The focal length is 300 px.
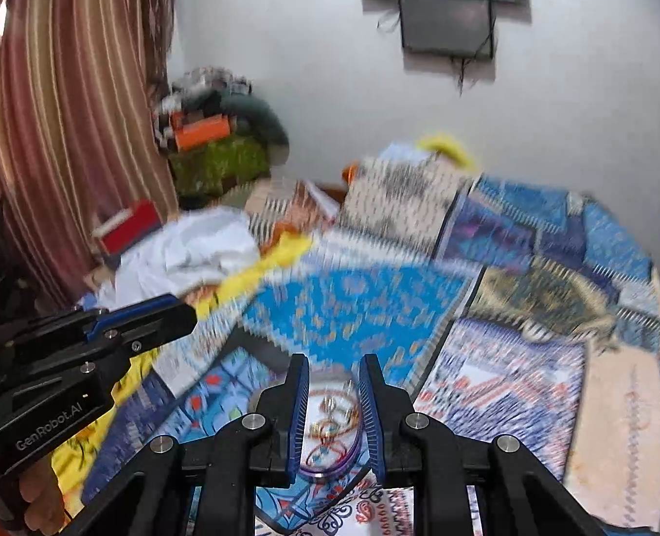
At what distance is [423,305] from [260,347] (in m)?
0.203

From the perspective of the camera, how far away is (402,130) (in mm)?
1344

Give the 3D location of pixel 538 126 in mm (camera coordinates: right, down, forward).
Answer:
(918, -652, 991)

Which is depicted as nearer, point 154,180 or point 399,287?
point 399,287

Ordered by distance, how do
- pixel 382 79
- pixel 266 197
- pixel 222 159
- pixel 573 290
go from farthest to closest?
pixel 222 159 → pixel 382 79 → pixel 266 197 → pixel 573 290

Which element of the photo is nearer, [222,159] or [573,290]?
[573,290]

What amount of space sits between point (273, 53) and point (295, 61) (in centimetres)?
15.9

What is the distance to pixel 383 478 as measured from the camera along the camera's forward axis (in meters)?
0.062

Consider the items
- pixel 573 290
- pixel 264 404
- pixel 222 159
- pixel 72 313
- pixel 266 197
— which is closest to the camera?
pixel 264 404

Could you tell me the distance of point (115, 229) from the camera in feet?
3.055

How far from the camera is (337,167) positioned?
1.638m

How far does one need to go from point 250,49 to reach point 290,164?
0.794 metres

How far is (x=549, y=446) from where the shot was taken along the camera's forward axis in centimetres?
15.9

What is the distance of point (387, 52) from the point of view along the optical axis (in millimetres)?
1127

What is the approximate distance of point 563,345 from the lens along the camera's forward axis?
0.248m

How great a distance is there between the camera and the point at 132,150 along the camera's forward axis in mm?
1382

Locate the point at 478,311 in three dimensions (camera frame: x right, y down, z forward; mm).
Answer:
(189, 52, 347)

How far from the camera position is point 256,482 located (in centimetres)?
5.8

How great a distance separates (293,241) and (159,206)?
1405 millimetres

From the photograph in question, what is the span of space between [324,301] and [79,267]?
160.7 centimetres

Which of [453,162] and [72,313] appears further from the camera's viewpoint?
[453,162]

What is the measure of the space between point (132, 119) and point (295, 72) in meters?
0.981

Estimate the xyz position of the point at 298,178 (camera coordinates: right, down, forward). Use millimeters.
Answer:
(-193, -551, 1793)
